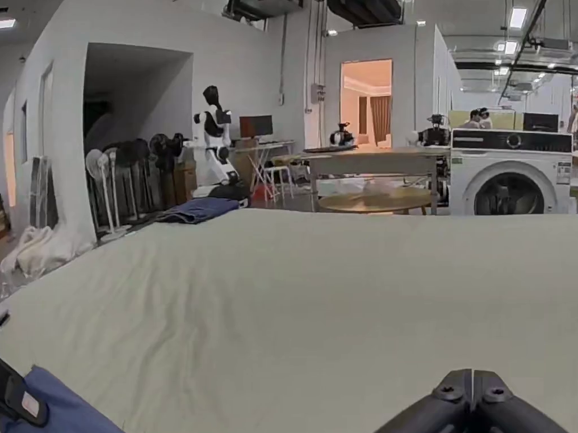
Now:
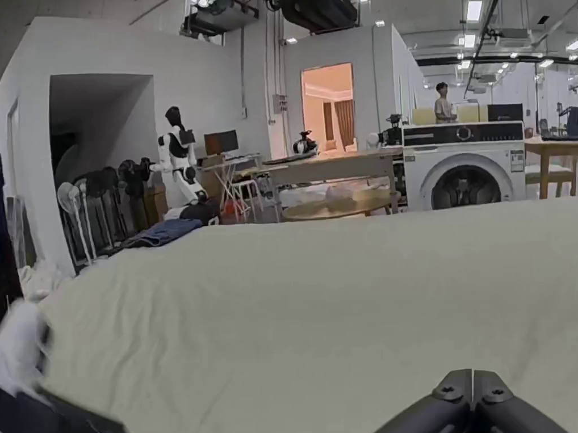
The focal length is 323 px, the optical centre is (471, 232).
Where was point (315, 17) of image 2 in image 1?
[359, 11]
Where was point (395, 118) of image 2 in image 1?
[436, 118]
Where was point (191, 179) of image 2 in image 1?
[223, 159]
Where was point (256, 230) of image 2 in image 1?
[293, 217]
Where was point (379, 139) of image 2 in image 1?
[419, 138]
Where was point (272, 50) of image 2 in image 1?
[314, 40]
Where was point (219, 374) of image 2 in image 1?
[270, 374]
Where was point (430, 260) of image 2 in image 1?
[491, 267]
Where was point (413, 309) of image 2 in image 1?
[484, 317]
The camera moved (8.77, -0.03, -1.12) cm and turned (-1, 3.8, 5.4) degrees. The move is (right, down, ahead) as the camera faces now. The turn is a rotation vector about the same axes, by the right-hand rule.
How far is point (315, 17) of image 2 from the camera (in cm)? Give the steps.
Match in image 1: (359, 11)
Lens distortion: too large to triangulate
Estimated depth: about 440.7 cm
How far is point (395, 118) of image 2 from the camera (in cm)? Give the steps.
Match in image 1: (436, 118)
Lens distortion: too large to triangulate
Estimated depth: about 282.7 cm
